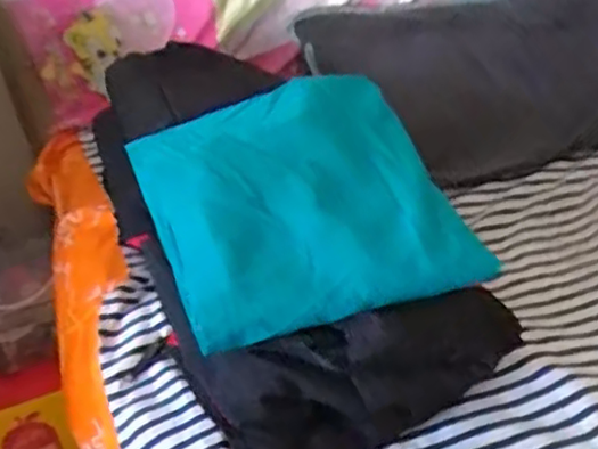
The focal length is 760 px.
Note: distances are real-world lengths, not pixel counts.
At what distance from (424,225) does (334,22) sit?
634 millimetres

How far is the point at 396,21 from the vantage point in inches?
49.10

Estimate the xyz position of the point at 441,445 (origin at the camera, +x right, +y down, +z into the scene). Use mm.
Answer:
(124, 192, 662)

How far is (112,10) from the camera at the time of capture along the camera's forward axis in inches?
41.96

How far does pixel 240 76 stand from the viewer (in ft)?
3.358

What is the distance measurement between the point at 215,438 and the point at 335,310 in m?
0.161

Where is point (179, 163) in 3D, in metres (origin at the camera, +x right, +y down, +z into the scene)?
(-0.113, -0.058, 0.727)

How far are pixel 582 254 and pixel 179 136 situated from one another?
47.9cm

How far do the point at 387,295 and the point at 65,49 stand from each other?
2.178 ft

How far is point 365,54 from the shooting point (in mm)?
1259

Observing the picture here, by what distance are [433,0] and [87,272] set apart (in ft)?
2.339

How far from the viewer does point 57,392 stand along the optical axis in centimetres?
97.9

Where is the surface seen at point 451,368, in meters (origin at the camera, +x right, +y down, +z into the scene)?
(0.130, 0.122, 0.647)

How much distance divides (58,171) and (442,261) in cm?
62.2

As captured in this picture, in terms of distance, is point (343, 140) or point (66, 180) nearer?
point (343, 140)

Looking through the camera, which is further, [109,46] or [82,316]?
[109,46]

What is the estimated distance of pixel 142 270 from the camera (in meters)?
0.816

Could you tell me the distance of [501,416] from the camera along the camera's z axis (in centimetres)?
68.2

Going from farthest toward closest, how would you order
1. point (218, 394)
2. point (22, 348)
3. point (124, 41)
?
1. point (124, 41)
2. point (22, 348)
3. point (218, 394)

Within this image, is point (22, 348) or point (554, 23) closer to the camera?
point (22, 348)

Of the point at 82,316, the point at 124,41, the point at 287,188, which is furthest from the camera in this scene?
the point at 124,41

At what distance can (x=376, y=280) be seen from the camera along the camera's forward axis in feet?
2.078

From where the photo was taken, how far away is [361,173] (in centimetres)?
73.4
